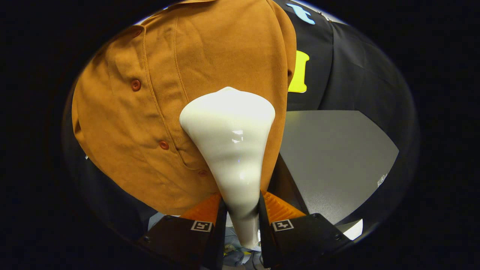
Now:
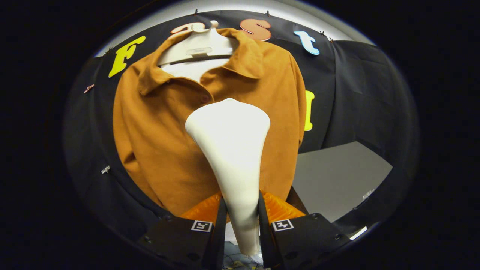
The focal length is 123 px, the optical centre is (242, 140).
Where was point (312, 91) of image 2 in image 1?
[306, 53]
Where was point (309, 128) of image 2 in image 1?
[303, 90]
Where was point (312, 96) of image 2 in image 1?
[307, 57]
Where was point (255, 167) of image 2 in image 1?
moved
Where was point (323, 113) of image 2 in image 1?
[319, 77]
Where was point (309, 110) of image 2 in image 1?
[302, 71]
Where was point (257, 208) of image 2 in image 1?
on the gripper
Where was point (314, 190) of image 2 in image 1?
[313, 163]
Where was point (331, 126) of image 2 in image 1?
[327, 95]
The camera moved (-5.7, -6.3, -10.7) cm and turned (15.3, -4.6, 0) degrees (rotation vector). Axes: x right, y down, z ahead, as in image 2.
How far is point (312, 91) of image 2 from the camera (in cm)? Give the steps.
Same point in image 1: (306, 53)
Lens distortion: too large to triangulate
Depth by eye ≈ 67.2 cm
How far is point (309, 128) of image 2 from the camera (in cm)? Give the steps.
Same point in image 1: (303, 90)
Lens distortion: too large to triangulate
Depth by eye ≈ 78.9 cm
